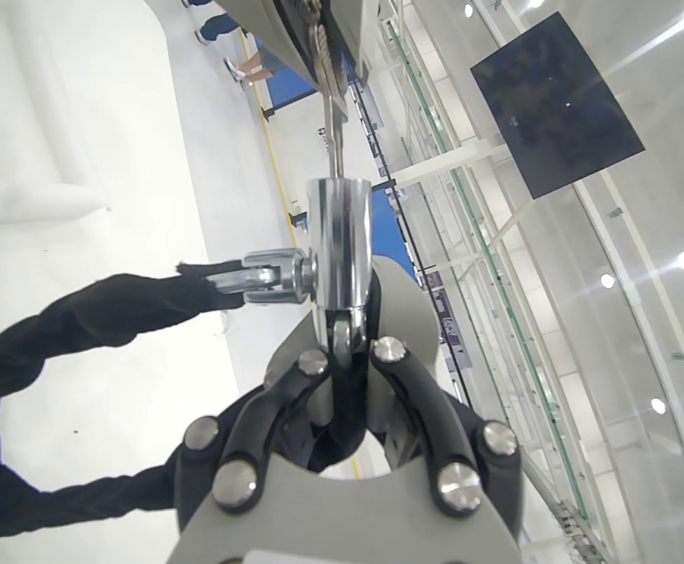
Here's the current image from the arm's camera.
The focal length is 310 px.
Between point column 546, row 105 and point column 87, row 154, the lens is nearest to point column 87, row 154.
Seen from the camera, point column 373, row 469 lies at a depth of 9.4 ft.
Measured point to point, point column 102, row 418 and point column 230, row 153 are 8.3 ft apart.
